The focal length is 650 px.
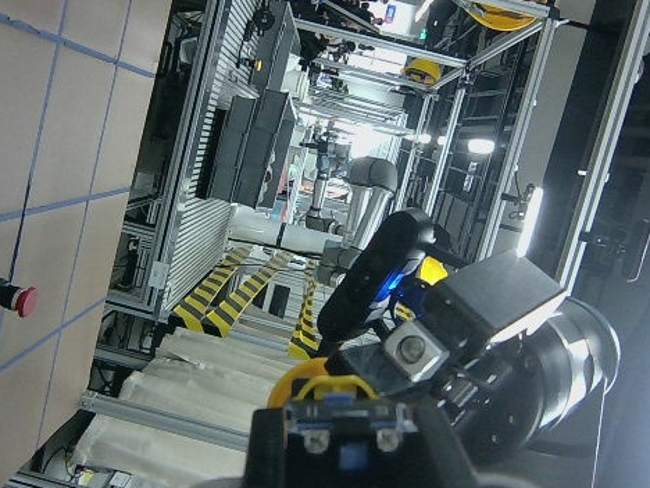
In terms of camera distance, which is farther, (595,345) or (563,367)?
(595,345)

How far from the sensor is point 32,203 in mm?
862

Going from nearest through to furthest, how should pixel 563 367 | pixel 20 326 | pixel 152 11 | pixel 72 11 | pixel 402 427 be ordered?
pixel 402 427, pixel 563 367, pixel 72 11, pixel 20 326, pixel 152 11

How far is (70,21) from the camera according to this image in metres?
0.843

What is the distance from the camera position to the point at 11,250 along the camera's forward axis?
32.84 inches

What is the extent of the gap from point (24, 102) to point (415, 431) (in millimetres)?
781

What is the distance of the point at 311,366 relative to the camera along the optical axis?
0.222 meters

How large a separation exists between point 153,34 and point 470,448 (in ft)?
3.407

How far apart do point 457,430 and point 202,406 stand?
1.593 meters

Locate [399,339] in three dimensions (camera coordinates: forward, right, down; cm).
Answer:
(28.7, 3.2, 4.2)

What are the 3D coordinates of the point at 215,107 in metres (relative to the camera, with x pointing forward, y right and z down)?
(2.137, -0.363, -0.454)

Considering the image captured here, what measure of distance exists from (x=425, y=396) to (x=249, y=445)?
0.520ft

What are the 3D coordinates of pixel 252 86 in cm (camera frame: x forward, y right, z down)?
(239.9, -27.3, -58.8)

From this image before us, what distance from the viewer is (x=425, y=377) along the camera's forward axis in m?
0.276

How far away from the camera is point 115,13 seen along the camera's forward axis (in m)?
0.986

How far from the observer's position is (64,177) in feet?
3.121

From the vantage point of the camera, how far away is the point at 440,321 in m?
0.296

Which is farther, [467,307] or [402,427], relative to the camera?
[467,307]

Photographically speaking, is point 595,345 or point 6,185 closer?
point 595,345

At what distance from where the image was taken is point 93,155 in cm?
104.4

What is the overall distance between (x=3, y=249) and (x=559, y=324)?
711 millimetres

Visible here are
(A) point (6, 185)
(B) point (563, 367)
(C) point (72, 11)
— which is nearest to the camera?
(B) point (563, 367)

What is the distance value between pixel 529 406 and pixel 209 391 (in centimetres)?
166.4
